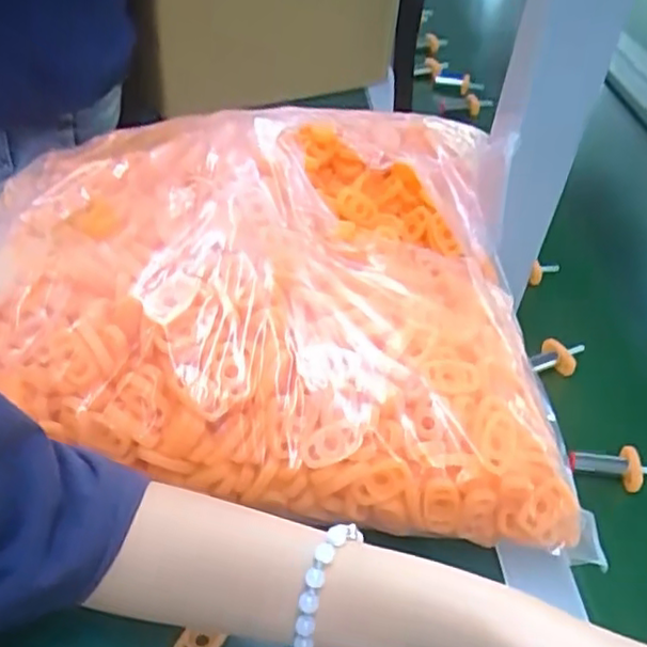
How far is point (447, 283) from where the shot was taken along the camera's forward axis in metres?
0.414

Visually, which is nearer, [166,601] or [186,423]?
[166,601]

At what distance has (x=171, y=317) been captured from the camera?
0.350 m

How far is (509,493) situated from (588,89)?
233 mm

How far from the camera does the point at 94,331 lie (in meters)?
0.347

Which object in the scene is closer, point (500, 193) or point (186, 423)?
point (186, 423)

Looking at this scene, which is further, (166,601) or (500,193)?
(500,193)

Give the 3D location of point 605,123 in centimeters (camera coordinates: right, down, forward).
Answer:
(33.4, -23.2, 87.7)

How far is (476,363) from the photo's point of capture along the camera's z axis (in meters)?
0.367

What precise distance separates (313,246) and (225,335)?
7.5 cm

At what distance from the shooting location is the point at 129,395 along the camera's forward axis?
1.142 feet

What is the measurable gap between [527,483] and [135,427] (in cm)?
20.3

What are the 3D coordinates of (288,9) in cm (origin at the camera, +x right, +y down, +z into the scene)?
(-4.0, -34.1, 80.9)

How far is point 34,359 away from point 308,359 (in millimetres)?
143

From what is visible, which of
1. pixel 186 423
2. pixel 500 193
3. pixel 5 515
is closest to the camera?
pixel 5 515

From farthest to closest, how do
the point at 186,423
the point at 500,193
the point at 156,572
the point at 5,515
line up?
the point at 500,193 → the point at 186,423 → the point at 156,572 → the point at 5,515

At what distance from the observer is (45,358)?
355mm

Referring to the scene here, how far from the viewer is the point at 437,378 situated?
0.361 m

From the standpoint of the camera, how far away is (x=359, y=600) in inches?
10.30

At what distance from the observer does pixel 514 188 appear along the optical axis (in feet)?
1.557

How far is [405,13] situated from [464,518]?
0.558 m

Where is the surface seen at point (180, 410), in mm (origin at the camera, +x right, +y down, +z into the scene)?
(-73, 46, 347)

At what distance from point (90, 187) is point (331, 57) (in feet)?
1.678
